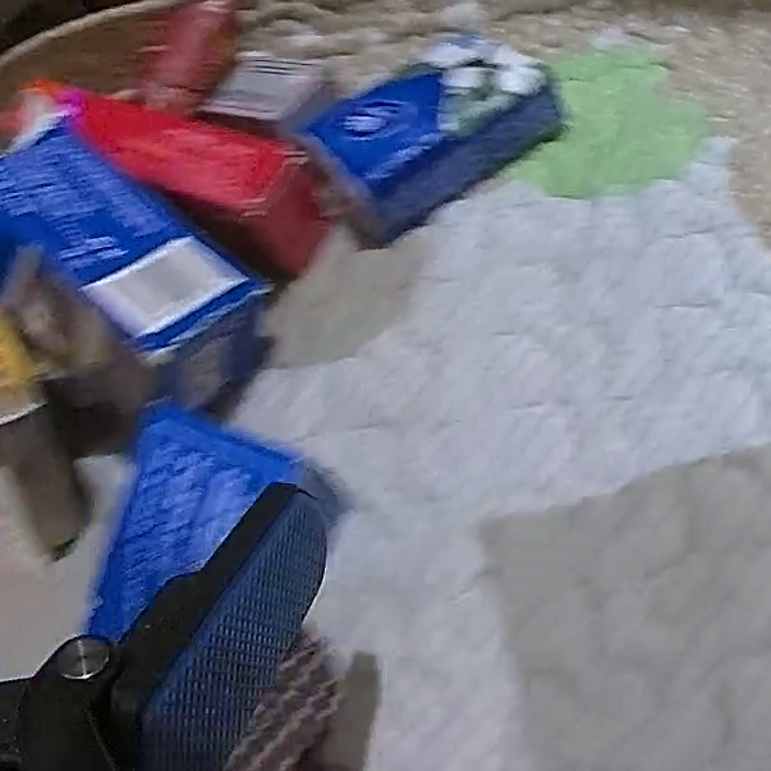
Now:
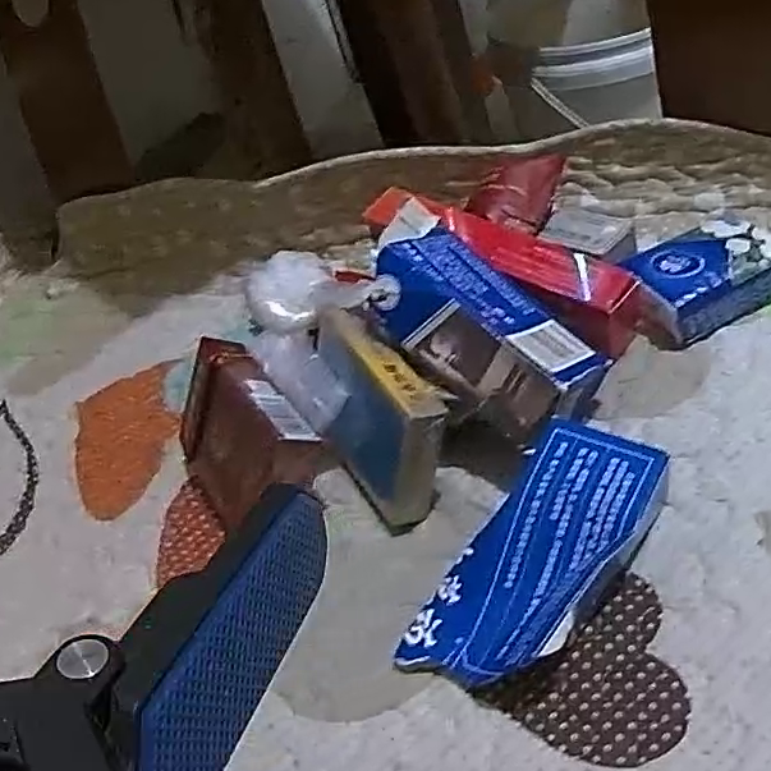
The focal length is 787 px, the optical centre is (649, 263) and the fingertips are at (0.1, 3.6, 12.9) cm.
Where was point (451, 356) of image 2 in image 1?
[51, 317]
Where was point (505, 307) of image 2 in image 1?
[115, 232]
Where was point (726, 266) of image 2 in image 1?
[443, 112]
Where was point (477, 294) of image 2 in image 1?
[74, 222]
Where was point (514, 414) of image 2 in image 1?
[129, 393]
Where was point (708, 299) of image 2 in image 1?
[419, 166]
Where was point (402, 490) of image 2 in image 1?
[38, 507]
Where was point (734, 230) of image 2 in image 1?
[464, 56]
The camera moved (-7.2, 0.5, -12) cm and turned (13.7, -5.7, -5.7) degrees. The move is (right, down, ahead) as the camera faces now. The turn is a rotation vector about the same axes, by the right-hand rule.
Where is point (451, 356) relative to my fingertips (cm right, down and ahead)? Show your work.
Match in image 1: (51, 317)
Lens distortion: too large to triangulate
Depth by eye ≈ 29.4 cm
Right of the camera ≈ -7.6 cm
Down from the camera ≈ 3.5 cm
From the fingertips = (right, down, depth) - fingertips = (-7.6, 3.5, 29.4) - (0.1, 3.6, 12.9) = (-7.7, -0.1, 16.5) cm
Between the fingers? no
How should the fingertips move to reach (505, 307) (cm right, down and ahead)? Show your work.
Match in image 1: (115, 232)
Lens distortion: too large to triangulate
Depth by eye ≈ 31.1 cm
Right of the camera = (x - centre x) · depth / focal length = (505 - 649) · 31.1 / 787 = -5.7 cm
Down from the camera = (y - centre y) · depth / focal length = (307 - 263) · 31.1 / 787 = 1.7 cm
From the fingertips = (right, down, depth) - fingertips = (-5.7, 1.7, 31.1) - (0.1, 3.6, 12.9) = (-5.8, -1.9, 18.2) cm
Between the fingers? no
